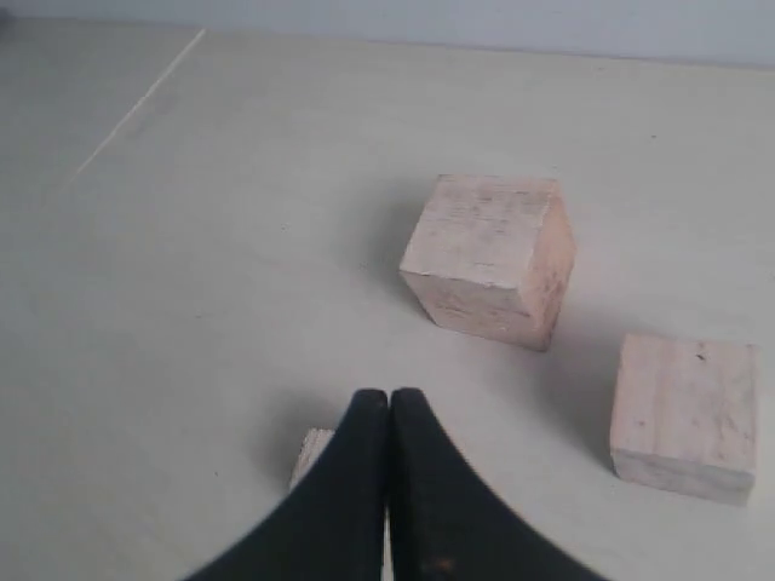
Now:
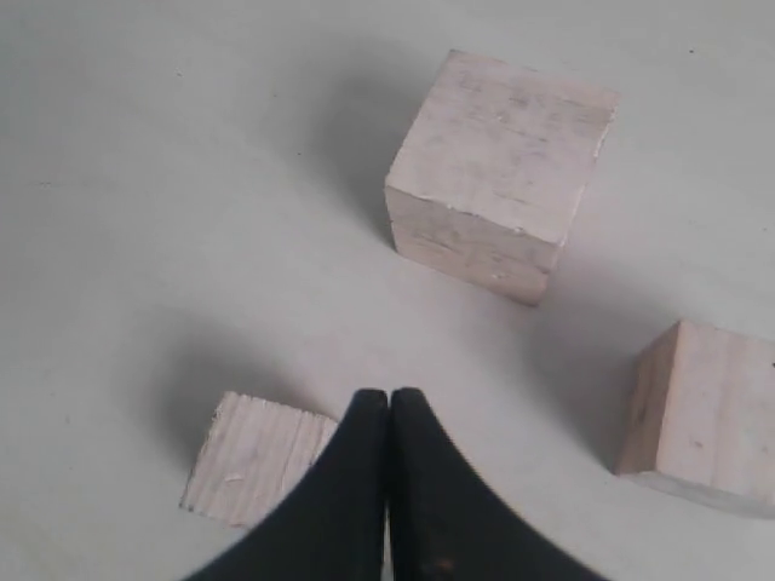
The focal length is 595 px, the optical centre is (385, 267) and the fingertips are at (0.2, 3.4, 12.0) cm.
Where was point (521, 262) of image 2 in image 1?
[506, 310]
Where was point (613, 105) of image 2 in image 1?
[550, 189]
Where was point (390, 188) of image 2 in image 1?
[403, 271]
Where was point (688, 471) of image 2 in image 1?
[634, 444]
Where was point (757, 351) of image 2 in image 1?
[685, 348]
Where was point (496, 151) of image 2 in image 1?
[471, 234]
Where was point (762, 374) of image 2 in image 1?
[690, 365]
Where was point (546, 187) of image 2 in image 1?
[507, 252]
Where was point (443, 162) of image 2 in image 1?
[436, 248]
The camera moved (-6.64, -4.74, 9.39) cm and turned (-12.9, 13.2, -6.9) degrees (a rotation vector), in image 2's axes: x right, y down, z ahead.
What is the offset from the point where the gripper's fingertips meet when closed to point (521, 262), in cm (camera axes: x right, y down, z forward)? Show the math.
Same point in image 1: (506, 310)
Lens distortion: small
Without the rotation = (506, 310) rotated by (12.9, -13.2, 6.9) degrees = (370, 181)
Shift in x = 370 − 521 = -151 px
Pixels from centre = 370 − 385 = -15 px
Depth = (focal length × move right − pixels from centre × move ahead) / shift = (595 × (-6.64) − (-15) × 9.39) / (-151) = (-3950.8 − (-140.85)) / (-151) = -3809.95 / (-151) = 25.2 cm
Right of the camera = (x − centre x) × depth / focal length = (521 − 385) × 25.2 / 595 = 5.8 cm
Down from the camera = (y − centre y) × depth / focal length = (262 − 267) × 25.2 / 595 = -0.2 cm
Offset = (right, down, depth) − fingertips = (5.8, -0.2, 25.2) − (0.2, 3.4, 12.0) = (5.6, -3.6, 13.2) cm
Between the fingers? no
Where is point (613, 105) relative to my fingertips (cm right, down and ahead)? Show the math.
Same point in image 1: (550, 189)
Lens distortion: small
Without the rotation = (550, 189) rotated by (12.9, -13.2, 6.9) degrees = (430, 65)
Shift in x = 430 − 613 = -183 px
Pixels from centre = 430 − 385 = 45 px
Depth = (focal length × move right − pixels from centre × move ahead) / shift = (595 × (-6.64) − 45 × 9.39) / (-183) = (-3950.8 − 422.55) / (-183) = -4373.35 / (-183) = 23.9 cm
Right of the camera ≈ 9.0 cm
Down from the camera ≈ -6.4 cm
Offset = (right, down, depth) − fingertips = (9.0, -6.4, 23.9) − (0.2, 3.4, 12.0) = (8.8, -9.8, 11.9) cm
Between the fingers? no
